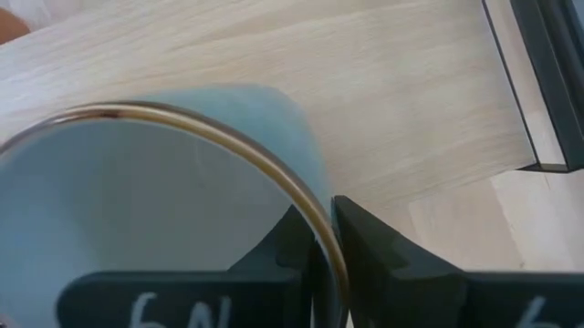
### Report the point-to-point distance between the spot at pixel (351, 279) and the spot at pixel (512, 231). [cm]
The distance is about 33.0 cm.

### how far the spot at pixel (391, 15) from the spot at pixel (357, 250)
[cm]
About 16.7 cm apart.

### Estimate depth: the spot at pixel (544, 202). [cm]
Around 31.4 cm.

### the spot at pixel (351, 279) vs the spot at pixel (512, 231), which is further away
The spot at pixel (512, 231) is further.

